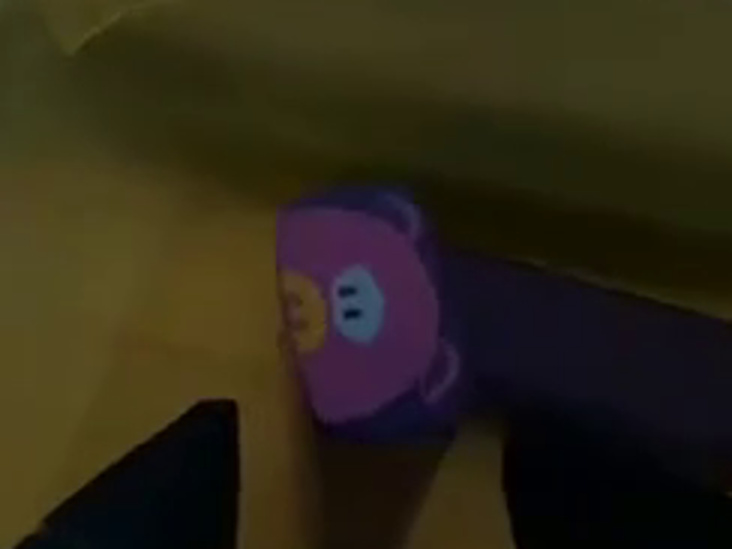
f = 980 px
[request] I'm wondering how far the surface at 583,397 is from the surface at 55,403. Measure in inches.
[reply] About 3.3 inches
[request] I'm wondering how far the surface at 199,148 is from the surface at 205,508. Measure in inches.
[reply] About 3.7 inches
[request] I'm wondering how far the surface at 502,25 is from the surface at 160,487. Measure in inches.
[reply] About 3.0 inches
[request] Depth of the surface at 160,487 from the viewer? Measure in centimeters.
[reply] About 7.8 centimeters
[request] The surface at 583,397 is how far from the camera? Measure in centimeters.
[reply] About 14.9 centimeters
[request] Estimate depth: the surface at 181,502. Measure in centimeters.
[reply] About 7.5 centimeters
